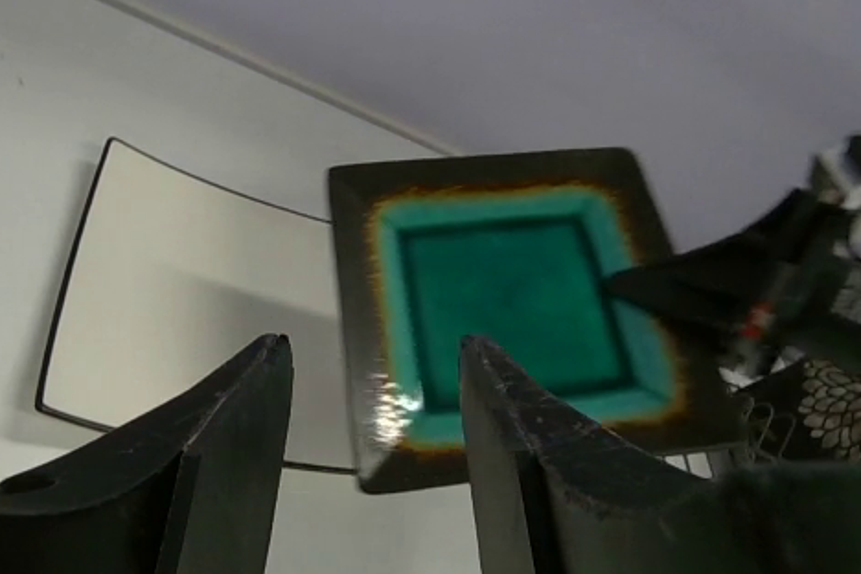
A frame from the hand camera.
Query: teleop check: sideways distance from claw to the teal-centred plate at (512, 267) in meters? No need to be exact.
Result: right 0.07
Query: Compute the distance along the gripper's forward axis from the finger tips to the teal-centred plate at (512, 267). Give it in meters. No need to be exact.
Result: 0.19
